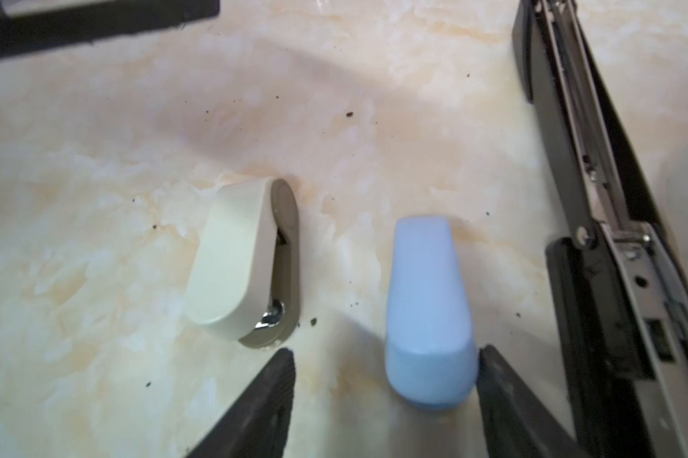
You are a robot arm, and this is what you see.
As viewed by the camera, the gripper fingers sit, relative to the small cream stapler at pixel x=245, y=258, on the right.
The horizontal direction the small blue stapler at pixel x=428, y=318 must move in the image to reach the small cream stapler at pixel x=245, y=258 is left.
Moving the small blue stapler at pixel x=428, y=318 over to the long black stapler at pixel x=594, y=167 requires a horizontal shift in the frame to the right.
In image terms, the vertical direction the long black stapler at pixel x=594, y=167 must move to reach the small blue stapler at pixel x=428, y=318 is down.
